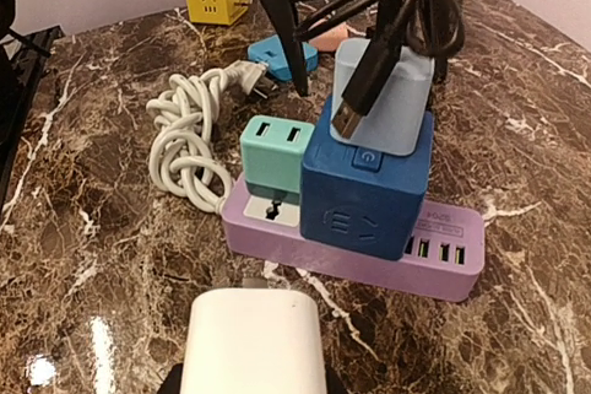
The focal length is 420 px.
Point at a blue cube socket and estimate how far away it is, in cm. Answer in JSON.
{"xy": [362, 194], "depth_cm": 18.9}
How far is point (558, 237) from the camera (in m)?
0.24
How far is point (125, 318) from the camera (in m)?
0.24
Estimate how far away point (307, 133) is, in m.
0.23
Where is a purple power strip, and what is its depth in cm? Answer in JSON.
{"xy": [440, 266], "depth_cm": 20.9}
